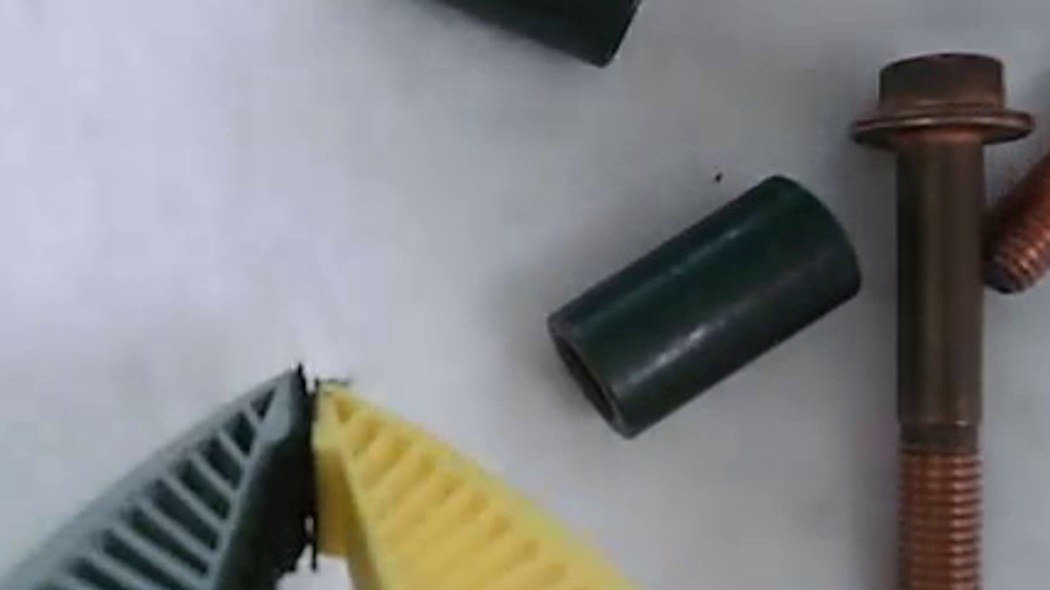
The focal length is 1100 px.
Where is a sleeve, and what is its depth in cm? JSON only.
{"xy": [706, 307], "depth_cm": 13.7}
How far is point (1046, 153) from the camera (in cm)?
15.3
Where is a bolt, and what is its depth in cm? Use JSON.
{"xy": [938, 348], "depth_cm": 13.9}
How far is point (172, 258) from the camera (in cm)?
16.1
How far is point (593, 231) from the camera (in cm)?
15.4
